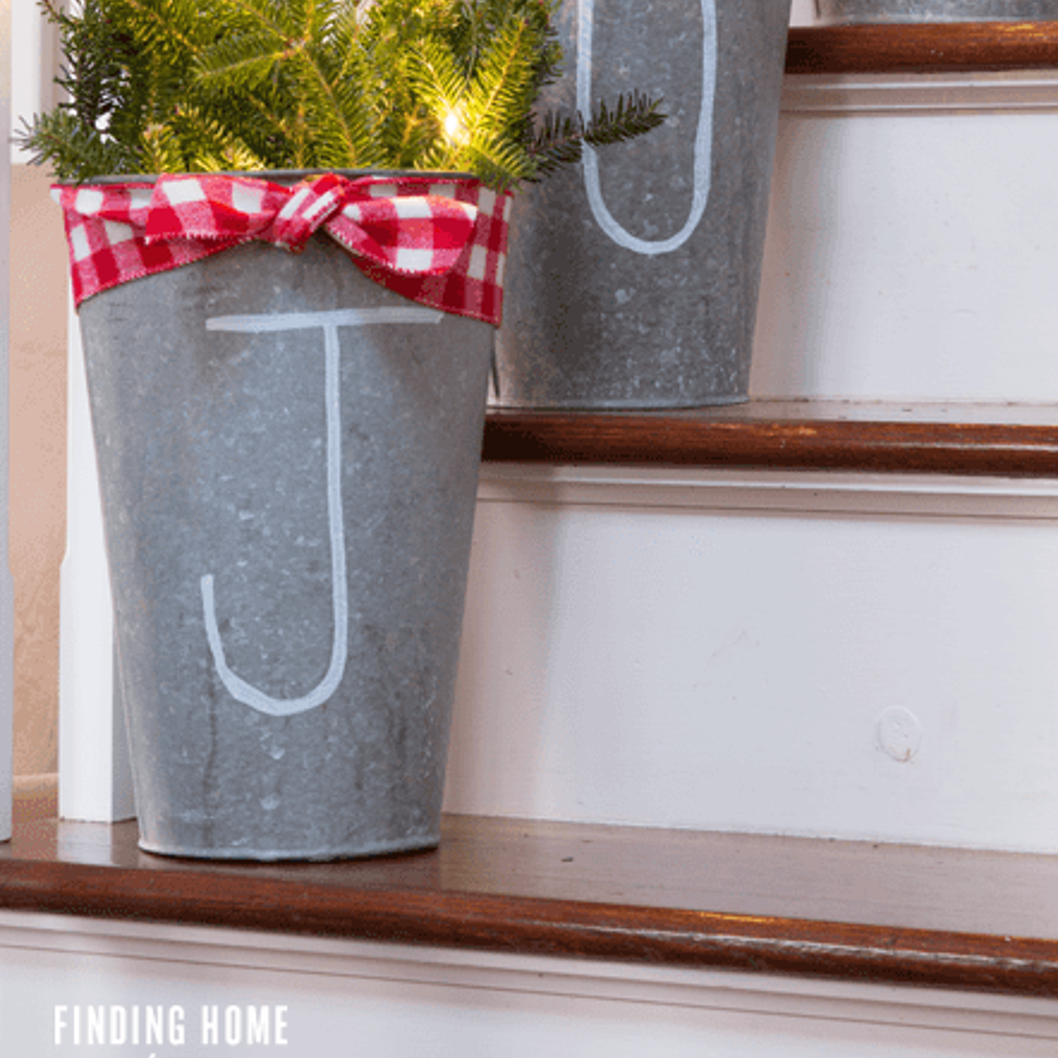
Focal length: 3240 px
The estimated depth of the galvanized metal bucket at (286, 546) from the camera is 1.40 m.
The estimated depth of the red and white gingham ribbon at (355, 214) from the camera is 1.40 m.
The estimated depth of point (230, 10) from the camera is 1.44 m.
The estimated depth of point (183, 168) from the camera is 1.44 m.
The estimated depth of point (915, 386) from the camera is 1.63 m.
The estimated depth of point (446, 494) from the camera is 1.44 m.
